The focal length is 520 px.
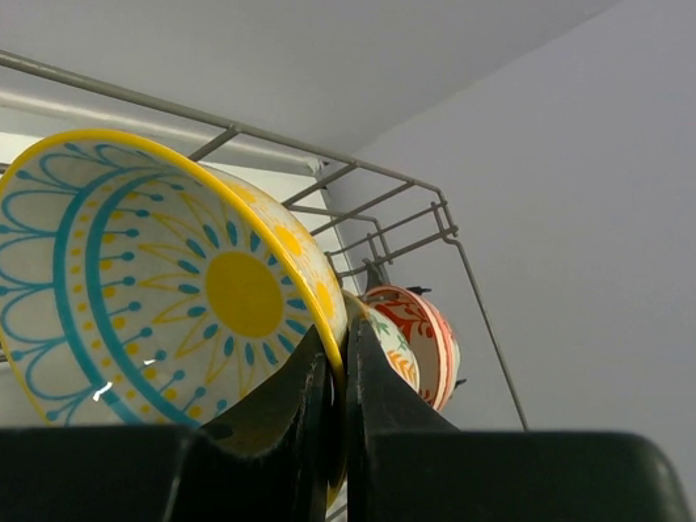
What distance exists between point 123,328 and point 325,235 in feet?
1.36

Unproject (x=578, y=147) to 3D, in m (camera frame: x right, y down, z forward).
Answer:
(0.239, -0.118, 0.529)

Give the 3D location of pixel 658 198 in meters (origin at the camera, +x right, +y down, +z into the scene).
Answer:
(0.304, -0.061, 0.495)

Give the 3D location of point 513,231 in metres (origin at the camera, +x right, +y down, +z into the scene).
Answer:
(0.182, -0.033, 0.567)

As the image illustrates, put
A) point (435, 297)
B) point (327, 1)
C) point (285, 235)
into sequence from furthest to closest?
point (435, 297), point (327, 1), point (285, 235)

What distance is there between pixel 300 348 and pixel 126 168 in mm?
78

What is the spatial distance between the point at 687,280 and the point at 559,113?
20.9 centimetres

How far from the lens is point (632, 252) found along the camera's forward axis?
0.51 m

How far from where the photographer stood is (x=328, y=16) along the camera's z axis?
37.9cm

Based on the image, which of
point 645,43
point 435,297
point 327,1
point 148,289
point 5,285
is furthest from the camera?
point 435,297

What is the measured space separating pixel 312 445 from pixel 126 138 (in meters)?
0.09

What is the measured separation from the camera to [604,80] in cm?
51.3

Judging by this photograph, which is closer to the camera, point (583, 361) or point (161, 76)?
point (161, 76)

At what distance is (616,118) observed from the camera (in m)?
0.51

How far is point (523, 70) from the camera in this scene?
1.814ft

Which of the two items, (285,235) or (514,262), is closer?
(285,235)

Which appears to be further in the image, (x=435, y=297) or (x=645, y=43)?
(x=435, y=297)

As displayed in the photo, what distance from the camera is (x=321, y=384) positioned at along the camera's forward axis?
97 millimetres

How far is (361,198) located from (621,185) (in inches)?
11.75

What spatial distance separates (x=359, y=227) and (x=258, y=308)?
480 millimetres

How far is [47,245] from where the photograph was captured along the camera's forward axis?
0.17m

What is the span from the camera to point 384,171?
14.40 inches

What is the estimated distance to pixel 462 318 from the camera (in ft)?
1.97
